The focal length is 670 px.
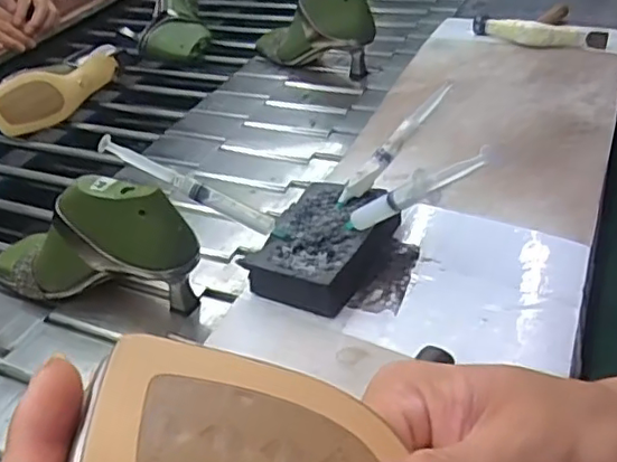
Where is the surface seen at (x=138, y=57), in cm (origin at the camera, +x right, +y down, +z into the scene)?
(-28.3, -28.8, 109.5)

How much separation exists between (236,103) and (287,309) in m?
0.517

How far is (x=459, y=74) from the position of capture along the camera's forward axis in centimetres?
82.6

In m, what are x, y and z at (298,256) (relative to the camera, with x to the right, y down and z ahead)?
(-0.008, 0.020, 0.525)

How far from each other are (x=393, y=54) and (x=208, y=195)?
0.600 m

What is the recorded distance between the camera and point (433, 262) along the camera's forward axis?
54.9cm

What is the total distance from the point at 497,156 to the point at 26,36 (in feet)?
2.857

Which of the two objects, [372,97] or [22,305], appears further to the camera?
[372,97]

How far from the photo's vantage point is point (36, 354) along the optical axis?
23.43 inches

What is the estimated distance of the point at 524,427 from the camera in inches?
8.15

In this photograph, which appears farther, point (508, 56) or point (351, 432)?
point (508, 56)

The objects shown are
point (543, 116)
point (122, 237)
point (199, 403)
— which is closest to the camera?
point (199, 403)

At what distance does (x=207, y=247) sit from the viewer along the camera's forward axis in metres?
0.679

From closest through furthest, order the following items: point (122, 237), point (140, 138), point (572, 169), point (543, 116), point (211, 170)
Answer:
point (122, 237) < point (572, 169) < point (543, 116) < point (211, 170) < point (140, 138)

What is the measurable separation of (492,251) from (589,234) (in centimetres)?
8.5

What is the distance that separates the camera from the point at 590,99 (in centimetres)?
74.3

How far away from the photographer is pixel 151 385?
0.186m

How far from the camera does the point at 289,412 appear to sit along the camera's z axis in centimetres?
20.0

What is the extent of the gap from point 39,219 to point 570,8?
78.7cm

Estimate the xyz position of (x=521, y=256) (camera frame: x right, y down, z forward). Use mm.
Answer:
(173, 21, 549)

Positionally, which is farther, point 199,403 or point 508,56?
point 508,56

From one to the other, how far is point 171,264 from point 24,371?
0.527 ft

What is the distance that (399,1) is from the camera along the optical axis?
47.75 inches
